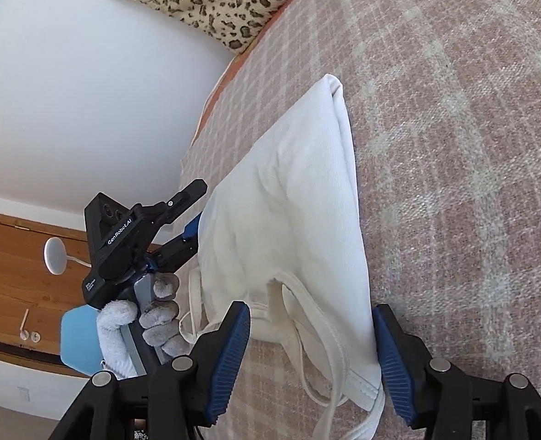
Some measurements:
In the real scene, the spot at (136, 346) and the spot at (155, 289) are separated by 6.7 cm, point to point.
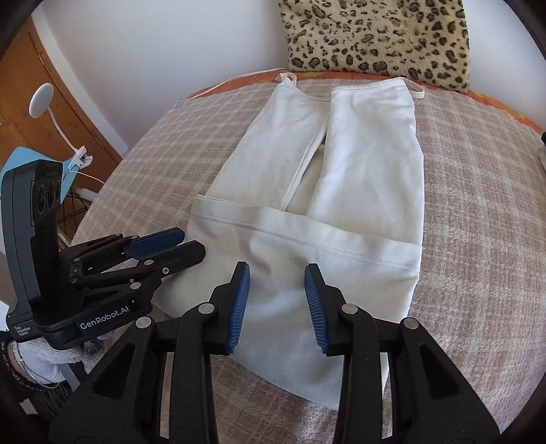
In the real scene, the spot at (131, 108) and the spot at (321, 211) are separated by 120.9 cm, point to point.
